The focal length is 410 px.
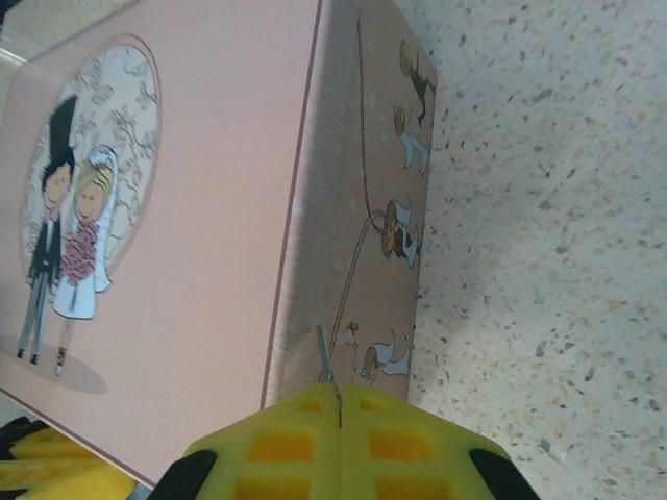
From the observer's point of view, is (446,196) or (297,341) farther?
(446,196)

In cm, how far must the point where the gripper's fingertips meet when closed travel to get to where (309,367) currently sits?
1.6

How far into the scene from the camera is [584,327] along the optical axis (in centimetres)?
13.7

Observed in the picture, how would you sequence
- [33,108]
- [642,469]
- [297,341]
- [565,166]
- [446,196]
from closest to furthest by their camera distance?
[297,341] < [642,469] < [565,166] < [446,196] < [33,108]

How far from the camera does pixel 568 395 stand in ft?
0.447

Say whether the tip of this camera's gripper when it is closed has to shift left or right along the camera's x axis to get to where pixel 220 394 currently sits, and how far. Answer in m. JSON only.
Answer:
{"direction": "left", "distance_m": 0.031}

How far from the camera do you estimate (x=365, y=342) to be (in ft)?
0.432

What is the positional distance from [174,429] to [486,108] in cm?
16.4

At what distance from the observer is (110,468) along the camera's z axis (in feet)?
0.572

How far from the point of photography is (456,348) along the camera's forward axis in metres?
0.159

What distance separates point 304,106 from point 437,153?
0.290 ft

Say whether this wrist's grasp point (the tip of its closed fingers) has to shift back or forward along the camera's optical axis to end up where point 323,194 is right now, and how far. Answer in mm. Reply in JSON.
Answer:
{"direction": "forward", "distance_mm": 18}

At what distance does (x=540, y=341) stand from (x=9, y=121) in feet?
0.955

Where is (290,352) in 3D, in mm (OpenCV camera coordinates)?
(-11, 24, 100)

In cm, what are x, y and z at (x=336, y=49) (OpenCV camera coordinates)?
(0.0, -5.7, 11.3)

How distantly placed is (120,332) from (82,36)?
0.475 feet

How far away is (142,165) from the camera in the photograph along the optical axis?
5.64 inches

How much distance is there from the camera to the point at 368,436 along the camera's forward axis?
0.069 meters

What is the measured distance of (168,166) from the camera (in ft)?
0.440

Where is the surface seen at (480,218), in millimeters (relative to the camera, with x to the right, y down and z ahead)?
(58, -14, 162)

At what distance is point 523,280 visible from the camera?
0.492 ft

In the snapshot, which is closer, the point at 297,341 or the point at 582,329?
the point at 297,341

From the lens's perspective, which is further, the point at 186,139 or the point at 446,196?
the point at 446,196

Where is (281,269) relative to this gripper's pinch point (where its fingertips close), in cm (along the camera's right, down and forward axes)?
(-1.5, -3.1, 0.9)

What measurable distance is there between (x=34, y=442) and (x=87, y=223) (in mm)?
118

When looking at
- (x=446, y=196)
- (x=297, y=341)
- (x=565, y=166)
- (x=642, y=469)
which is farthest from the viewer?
(x=446, y=196)

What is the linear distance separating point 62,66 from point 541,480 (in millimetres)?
271
